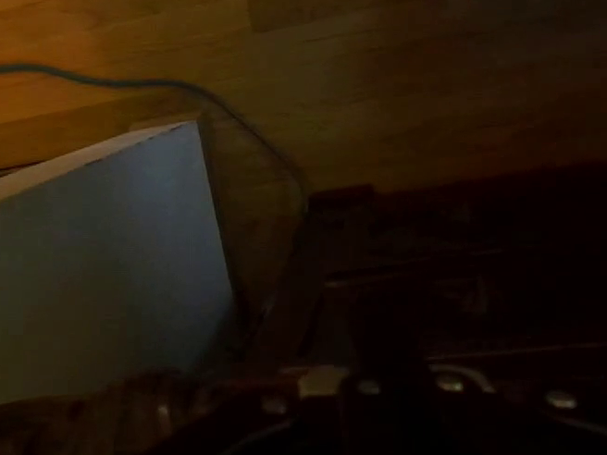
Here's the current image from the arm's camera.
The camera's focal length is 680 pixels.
Between the pale panel at 43,276 and the surface at 391,272, the distance is 13.2 inches.
Seen from the camera, the surface at 85,239 lies at a depth of 27.1 inches.
The photo places the pale panel at 43,276 at a depth of 23.8 inches.
The camera sees the surface at 286,160 at a depth of 43.2 inches.
Taking depth into account, the surface at 85,239 and the surface at 71,32 are 21.2 inches apart.
In the depth comparison of the surface at 291,33 and the surface at 391,272, the closer one is the surface at 391,272.
The camera sees the surface at 71,32 at a depth of 43.0 inches.
